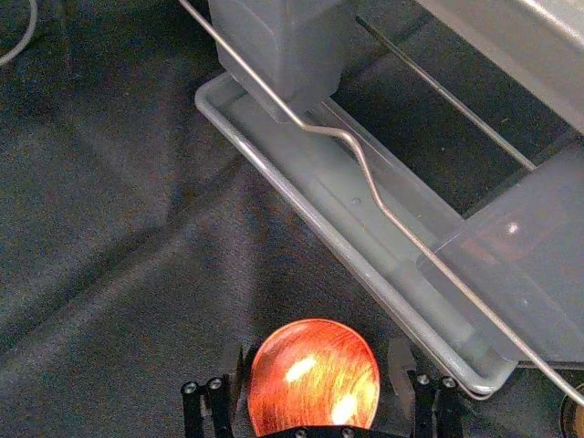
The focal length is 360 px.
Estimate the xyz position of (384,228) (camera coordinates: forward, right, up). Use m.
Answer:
(0.209, 0.054, -0.005)

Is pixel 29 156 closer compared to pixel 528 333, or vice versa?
pixel 528 333

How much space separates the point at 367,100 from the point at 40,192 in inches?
8.67

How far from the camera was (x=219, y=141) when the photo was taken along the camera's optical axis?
9.12 inches

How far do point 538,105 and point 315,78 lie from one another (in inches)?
7.63

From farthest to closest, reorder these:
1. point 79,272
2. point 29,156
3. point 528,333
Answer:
point 29,156 > point 79,272 > point 528,333

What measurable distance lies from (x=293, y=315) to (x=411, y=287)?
6.6 centimetres

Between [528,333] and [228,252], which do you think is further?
[228,252]

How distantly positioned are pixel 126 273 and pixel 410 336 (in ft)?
0.53

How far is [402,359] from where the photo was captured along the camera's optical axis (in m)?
0.14

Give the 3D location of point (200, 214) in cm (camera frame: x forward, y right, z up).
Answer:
(21.6, -5.5, 0.3)

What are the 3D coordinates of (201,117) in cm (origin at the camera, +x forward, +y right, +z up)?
(23.8, -6.0, 6.8)

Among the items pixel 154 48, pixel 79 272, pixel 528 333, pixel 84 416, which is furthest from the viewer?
pixel 154 48

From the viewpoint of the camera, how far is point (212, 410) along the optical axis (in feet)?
0.41

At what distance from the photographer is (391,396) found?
178 mm

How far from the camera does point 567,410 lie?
183 mm

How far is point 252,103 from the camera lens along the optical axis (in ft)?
0.77

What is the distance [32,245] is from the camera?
207 mm

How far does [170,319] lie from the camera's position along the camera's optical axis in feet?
0.64

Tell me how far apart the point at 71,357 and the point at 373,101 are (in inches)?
9.57

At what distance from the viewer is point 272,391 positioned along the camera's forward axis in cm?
17.3

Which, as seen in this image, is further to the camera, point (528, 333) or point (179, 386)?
point (179, 386)

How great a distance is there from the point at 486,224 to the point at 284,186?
0.372 ft
